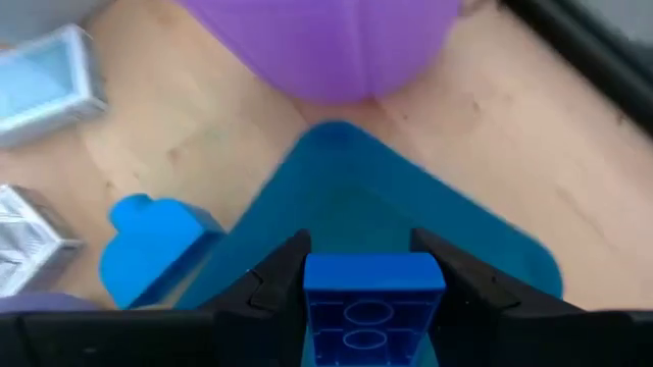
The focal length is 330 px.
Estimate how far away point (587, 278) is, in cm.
18.2
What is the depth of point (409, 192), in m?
0.181
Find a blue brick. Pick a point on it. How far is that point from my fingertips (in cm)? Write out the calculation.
Where the fingertips would meet: at (360, 241), depth ≈ 10.9 cm
Blue brick: at (374, 292), depth ≈ 6.8 cm
Ahead = object depth − fingertip depth = 6.8 − 10.9 = -4.1 cm
Right of the fingertips ≈ -0.1 cm
Down from the fingertips ≈ 0.4 cm
Distance = √(ahead² + right² + down²) = √((-4.1)² + (-0.1)² + 0.4²) = 4.1 cm
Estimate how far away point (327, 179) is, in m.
0.205
